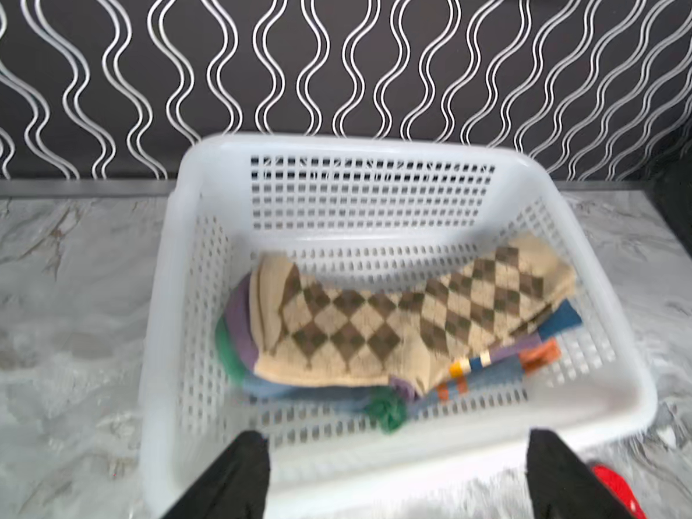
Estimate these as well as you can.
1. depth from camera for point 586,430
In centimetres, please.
24.8 centimetres
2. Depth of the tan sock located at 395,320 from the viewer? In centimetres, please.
33.1 centimetres
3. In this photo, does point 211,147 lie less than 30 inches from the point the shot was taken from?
yep
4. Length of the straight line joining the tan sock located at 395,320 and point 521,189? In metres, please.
0.201 metres
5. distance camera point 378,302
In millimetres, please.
343 millimetres
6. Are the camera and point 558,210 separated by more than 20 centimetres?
yep
